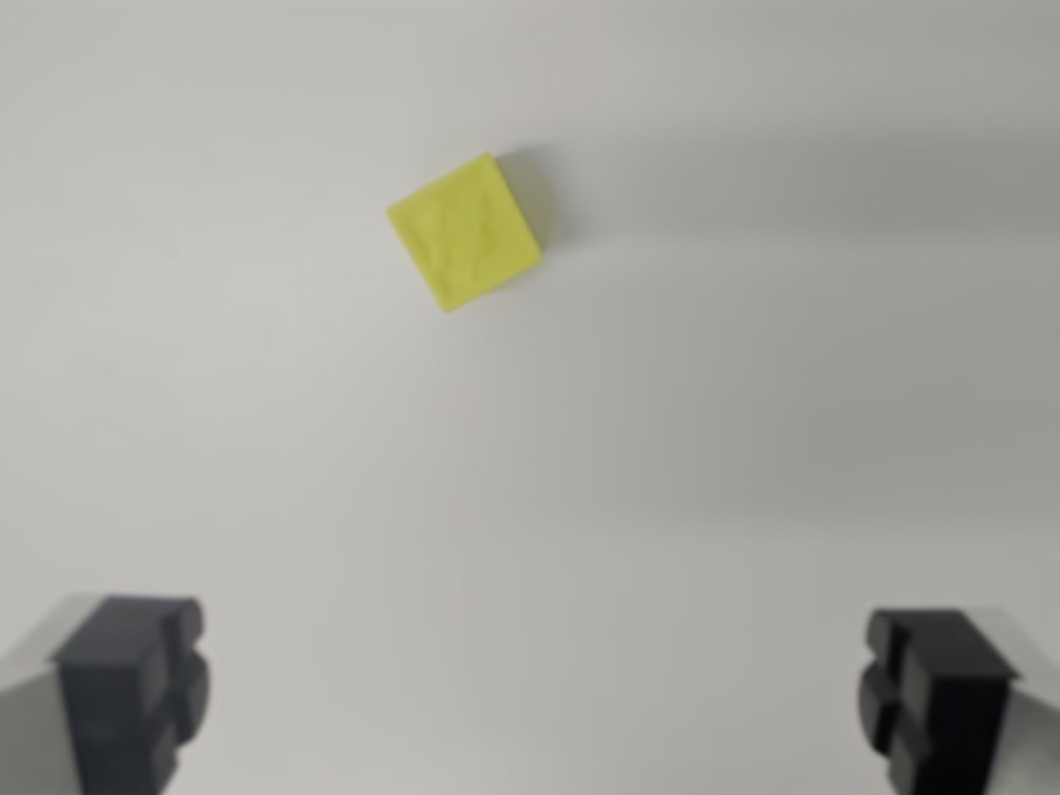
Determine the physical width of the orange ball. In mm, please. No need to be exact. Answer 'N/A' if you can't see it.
N/A
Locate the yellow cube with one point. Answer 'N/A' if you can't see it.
(466,232)
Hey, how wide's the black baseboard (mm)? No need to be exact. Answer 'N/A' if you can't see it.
N/A
